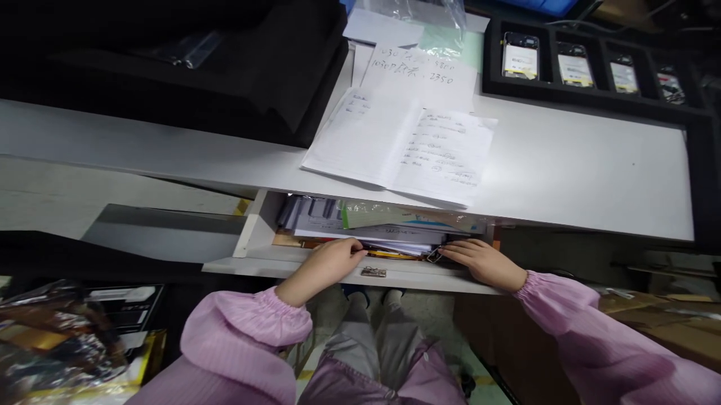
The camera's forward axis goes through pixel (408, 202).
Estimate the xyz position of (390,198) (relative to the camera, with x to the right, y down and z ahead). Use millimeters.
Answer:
(-26, -7, 265)

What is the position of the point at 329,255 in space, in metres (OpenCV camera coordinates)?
(-0.110, 0.099, 0.255)

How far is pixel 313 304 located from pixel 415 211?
104.9 centimetres

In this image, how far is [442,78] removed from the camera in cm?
32.9

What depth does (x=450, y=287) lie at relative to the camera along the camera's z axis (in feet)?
0.94

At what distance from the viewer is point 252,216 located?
1.024ft

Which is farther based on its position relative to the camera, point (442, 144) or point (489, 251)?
point (489, 251)

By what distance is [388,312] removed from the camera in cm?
76.0

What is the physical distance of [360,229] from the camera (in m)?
0.38

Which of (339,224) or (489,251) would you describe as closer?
(489,251)

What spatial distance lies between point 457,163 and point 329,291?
1134mm

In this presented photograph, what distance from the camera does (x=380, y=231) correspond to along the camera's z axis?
0.38 m

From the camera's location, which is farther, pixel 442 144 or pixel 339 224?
pixel 339 224

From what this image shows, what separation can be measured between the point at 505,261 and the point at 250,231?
0.44 meters

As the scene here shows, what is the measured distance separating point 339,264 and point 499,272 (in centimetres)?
24.9

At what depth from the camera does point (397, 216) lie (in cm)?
36.1

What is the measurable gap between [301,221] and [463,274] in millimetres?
346

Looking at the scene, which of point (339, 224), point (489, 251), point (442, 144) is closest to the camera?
point (442, 144)

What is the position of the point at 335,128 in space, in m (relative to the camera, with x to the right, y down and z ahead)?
(-0.110, -0.150, 0.274)

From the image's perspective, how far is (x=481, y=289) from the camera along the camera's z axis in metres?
0.30

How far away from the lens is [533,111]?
1.139ft

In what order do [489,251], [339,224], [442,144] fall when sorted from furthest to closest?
[339,224], [489,251], [442,144]

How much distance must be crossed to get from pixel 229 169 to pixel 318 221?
17.5 cm
